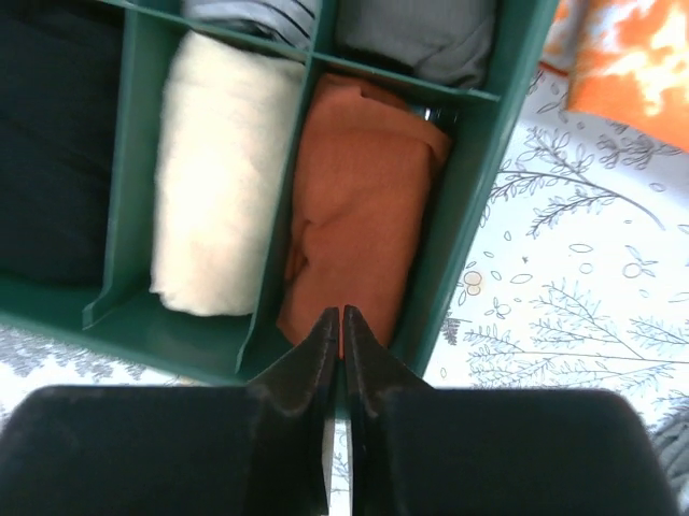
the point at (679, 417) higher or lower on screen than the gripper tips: Lower.
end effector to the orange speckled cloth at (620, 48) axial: 57 mm.
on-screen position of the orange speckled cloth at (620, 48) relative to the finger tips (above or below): Above.
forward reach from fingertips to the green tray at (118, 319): 7 mm.
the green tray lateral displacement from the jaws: Left: 88 mm.
